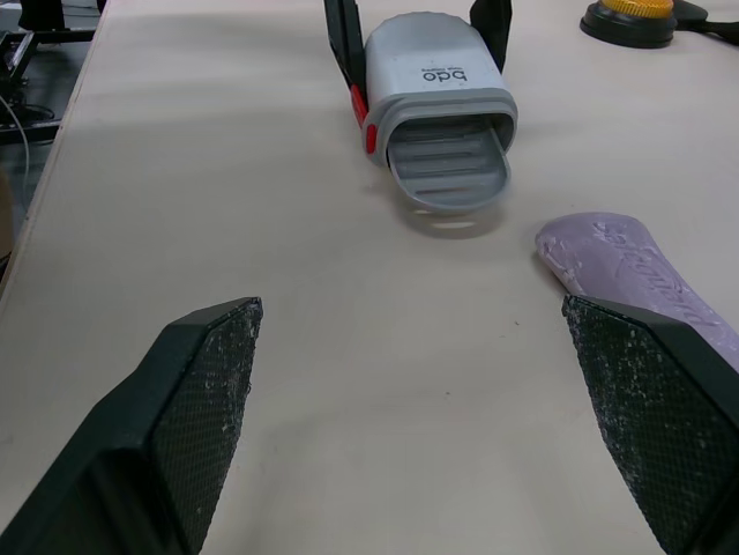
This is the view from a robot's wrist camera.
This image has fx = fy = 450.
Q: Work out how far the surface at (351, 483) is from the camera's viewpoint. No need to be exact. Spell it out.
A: twelve centimetres
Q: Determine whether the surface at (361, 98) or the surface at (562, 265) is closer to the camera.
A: the surface at (562, 265)
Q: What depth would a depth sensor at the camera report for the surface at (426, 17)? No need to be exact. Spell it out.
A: twenty-three centimetres
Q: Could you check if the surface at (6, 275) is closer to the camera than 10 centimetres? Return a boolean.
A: false
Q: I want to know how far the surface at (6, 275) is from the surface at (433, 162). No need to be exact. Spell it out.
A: nineteen centimetres
